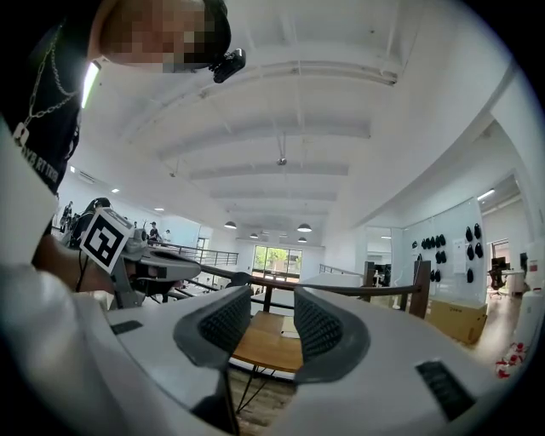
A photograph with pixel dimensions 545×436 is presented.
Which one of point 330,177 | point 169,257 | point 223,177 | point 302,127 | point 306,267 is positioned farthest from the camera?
point 306,267

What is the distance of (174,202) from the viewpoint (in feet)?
15.601

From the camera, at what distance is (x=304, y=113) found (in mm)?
1876

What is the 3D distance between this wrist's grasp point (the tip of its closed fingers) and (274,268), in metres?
6.496

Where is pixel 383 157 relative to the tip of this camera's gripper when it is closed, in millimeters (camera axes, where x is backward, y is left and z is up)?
(-1400, -1742, 1054)

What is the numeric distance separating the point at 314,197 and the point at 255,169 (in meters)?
2.411

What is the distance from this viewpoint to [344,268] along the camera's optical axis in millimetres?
3657

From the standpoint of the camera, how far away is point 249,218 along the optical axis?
6416mm

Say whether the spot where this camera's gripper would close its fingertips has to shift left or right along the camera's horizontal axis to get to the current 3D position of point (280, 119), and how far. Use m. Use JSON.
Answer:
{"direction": "right", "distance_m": 0.170}

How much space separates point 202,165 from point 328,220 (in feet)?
18.623

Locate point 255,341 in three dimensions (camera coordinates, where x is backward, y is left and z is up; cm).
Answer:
(-58.4, 9.8, -68.8)

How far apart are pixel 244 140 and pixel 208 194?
3988 millimetres

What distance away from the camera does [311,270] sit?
237.41 inches

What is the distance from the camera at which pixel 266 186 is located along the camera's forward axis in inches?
183.78

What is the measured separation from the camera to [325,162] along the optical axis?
10.183 feet

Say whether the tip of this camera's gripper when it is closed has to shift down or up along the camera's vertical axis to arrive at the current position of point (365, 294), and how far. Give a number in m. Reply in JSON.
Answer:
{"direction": "down", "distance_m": 0.590}

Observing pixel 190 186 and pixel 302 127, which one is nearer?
pixel 302 127

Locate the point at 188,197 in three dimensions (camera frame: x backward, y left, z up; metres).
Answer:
(-5.060, 3.681, 1.072)

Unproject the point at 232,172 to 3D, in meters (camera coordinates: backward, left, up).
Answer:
(-3.897, 1.260, 1.605)

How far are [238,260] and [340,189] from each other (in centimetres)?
557.1

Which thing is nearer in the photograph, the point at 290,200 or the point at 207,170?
the point at 207,170

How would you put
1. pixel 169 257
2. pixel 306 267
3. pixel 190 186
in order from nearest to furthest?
pixel 169 257, pixel 190 186, pixel 306 267

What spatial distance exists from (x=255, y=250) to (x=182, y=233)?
3.621 m

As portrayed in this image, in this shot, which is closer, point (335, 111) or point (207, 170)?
point (335, 111)

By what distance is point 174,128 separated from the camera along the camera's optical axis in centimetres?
216.5

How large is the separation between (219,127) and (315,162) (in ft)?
8.231

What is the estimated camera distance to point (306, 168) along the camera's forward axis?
11.359 ft
